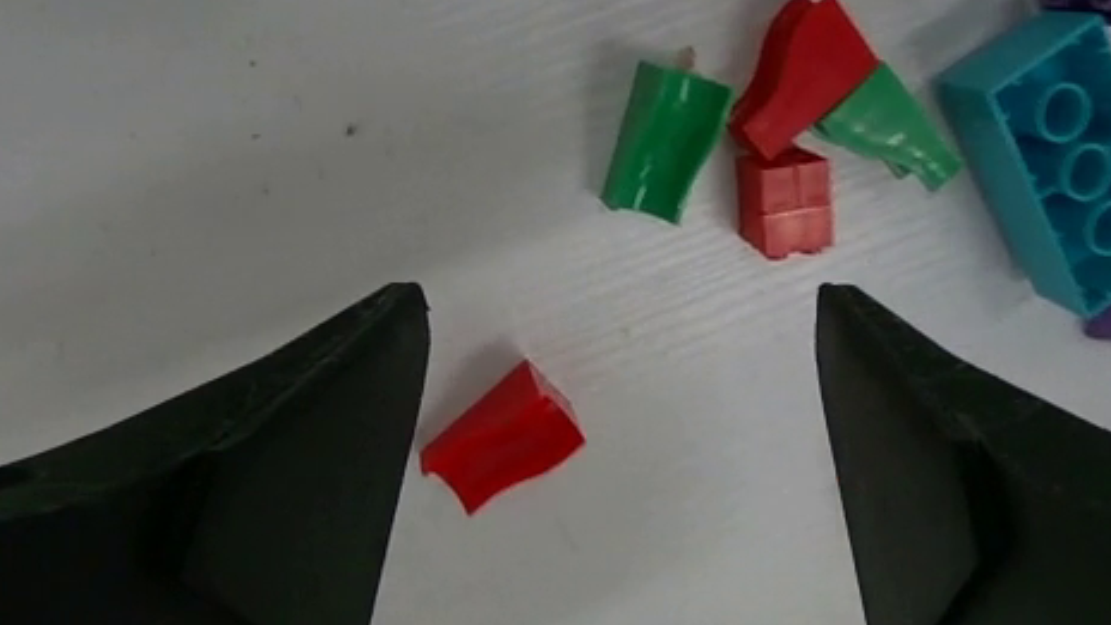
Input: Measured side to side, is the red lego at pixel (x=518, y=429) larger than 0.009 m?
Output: Yes
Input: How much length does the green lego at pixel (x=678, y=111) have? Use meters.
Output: 0.031 m
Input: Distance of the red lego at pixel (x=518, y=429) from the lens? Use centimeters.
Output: 20.0 cm
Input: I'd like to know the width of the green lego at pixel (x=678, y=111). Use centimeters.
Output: 1.9 cm
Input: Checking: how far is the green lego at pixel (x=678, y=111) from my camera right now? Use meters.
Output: 0.193 m
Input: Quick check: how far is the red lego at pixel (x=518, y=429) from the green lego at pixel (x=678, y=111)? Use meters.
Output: 0.076 m
